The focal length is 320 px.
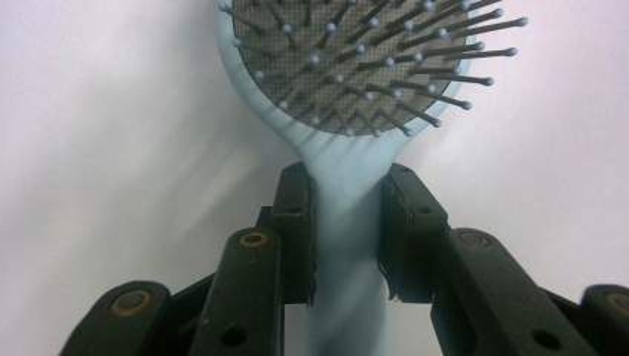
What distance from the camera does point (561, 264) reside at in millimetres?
135

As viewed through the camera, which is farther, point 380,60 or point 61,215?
point 61,215

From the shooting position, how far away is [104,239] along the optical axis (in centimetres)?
12.7

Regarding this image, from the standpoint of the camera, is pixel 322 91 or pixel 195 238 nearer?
pixel 322 91

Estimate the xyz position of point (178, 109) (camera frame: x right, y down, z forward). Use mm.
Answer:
(-53, -27, 126)

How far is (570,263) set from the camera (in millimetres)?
135

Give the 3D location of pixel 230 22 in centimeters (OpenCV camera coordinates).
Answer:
(-2.0, -3.7, 7.7)

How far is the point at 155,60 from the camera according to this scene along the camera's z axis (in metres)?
0.125

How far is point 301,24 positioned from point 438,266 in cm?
6.3

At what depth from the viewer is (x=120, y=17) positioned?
124 millimetres

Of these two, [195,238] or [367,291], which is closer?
[367,291]

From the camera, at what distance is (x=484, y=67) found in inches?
5.12

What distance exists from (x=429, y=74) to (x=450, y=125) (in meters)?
0.058

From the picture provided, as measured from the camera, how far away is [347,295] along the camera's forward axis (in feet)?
0.303

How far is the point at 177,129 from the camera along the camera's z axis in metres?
0.126

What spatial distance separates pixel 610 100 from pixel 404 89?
0.114 metres

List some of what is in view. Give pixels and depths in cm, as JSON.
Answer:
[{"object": "hairbrush", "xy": [349, 60], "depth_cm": 7.7}]

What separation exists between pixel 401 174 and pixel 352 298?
0.038 m
